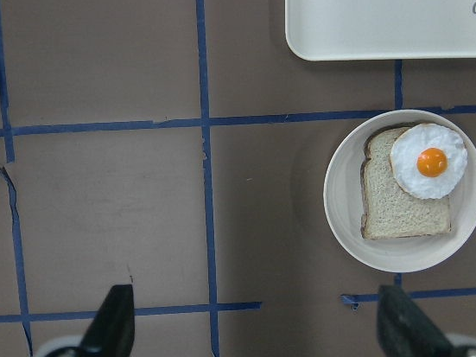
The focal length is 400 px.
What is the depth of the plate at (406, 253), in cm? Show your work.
Real size ≈ 19.9 cm
Edge pixels: (404, 110), (404, 271)
Size in the image = 271 - 110 = 161 px
Distance from the camera = focal length * real size / size in the image = 400 * 19.9 / 161 = 49.4 cm
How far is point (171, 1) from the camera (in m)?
0.48
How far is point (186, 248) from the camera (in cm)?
50.9
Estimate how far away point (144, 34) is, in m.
0.48
